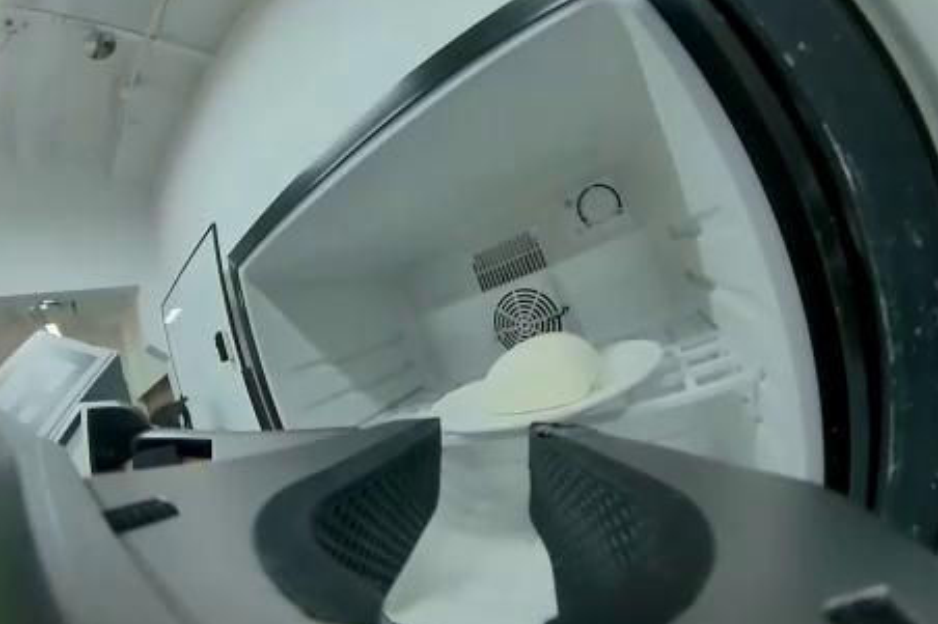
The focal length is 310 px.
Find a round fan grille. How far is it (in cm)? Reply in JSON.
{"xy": [526, 312], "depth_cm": 33.8}
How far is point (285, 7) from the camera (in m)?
0.96
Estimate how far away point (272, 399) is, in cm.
24.4
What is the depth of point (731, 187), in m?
0.10
